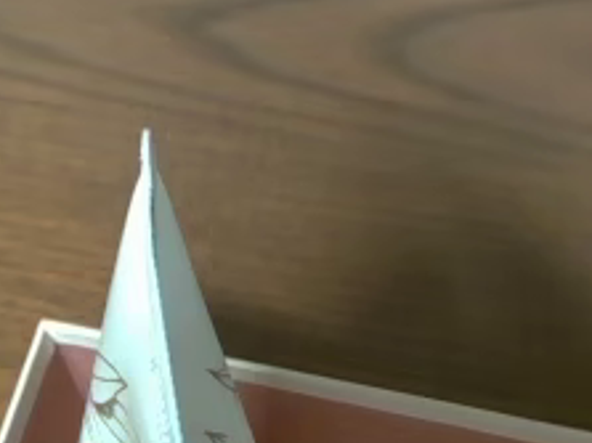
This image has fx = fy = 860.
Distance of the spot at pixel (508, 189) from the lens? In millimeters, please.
~359 millimeters
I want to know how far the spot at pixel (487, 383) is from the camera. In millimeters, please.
~317 millimeters
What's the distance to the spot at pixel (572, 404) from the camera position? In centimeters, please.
~31.5 centimeters
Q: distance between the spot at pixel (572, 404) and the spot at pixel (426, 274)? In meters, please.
~0.067 meters
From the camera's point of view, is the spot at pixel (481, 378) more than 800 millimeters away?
no
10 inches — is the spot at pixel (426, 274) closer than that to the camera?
no
